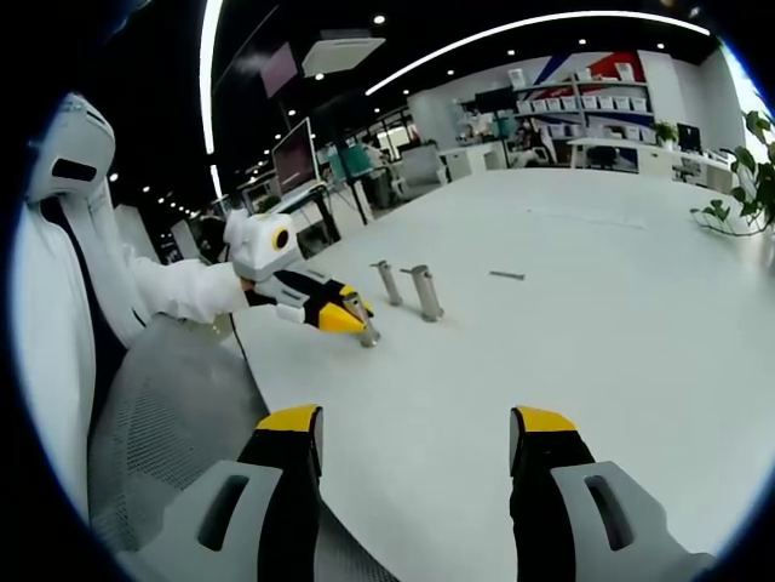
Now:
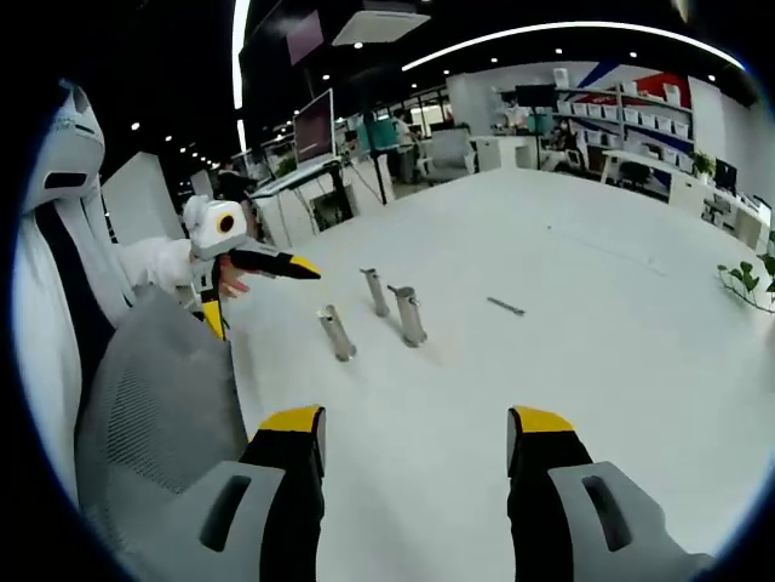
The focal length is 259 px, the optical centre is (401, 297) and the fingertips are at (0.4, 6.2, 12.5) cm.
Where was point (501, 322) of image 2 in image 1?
[506, 290]
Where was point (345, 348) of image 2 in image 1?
[369, 335]
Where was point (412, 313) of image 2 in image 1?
[428, 288]
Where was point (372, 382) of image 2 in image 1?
[395, 362]
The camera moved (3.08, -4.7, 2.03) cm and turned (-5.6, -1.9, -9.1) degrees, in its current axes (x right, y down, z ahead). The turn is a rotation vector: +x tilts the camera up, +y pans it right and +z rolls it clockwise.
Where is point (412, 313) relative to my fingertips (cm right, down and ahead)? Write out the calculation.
In image 1: (428, 288)
Lens distortion: small
With the camera's turn undone = (428, 288) rotated by (5.6, 1.9, 9.1) degrees = (440, 268)
Parallax in y = 268 - 313 = -45 px
Pixels from centre = 268 - 297 = -29 px
Depth = (focal length · move down - pixels from centre · move ahead) / parallax = (259 · (-4.7) - (-29) · 2.03) / (-45) = (-1217.3 - (-58.87)) / (-45) = -1158.43 / (-45) = 25.7 cm
Right of the camera = (x - centre x) · depth / focal length = (412 - 401) · 25.7 / 259 = 1.1 cm
Down from the camera = (y - centre y) · depth / focal length = (313 - 297) · 25.7 / 259 = 1.6 cm
Offset = (right, down, depth) - fingertips = (1.1, 1.6, 25.7) - (0.4, 6.2, 12.5) = (0.7, -4.6, 13.2) cm
Between the fingers? no
